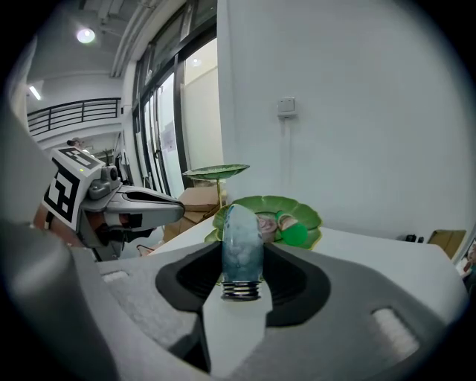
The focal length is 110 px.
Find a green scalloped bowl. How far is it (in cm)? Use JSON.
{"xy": [217, 173], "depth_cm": 23.6}
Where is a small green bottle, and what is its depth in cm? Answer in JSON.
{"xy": [293, 231], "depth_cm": 14.2}
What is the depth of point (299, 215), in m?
0.22
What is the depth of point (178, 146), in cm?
129.5
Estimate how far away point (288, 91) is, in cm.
39.9
